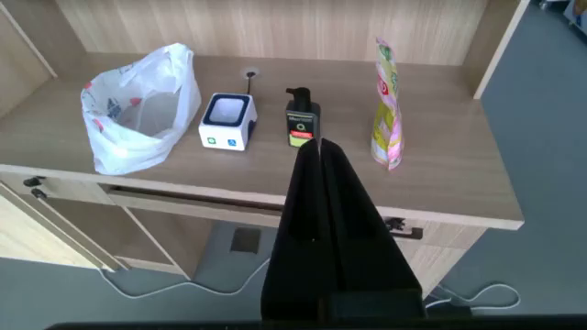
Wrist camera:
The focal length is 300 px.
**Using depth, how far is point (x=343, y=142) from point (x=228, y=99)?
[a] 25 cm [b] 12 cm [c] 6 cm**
a

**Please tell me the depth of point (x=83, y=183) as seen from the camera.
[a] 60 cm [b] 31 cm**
a

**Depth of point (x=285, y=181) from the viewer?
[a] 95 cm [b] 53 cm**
b

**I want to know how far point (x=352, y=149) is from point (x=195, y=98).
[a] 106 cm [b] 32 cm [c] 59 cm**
b

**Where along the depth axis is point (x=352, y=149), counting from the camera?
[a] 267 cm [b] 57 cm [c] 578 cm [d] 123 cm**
b

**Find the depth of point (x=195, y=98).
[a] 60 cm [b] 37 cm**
a

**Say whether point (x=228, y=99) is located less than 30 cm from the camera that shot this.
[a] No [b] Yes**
a

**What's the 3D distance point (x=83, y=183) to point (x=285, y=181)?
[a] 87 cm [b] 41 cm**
b

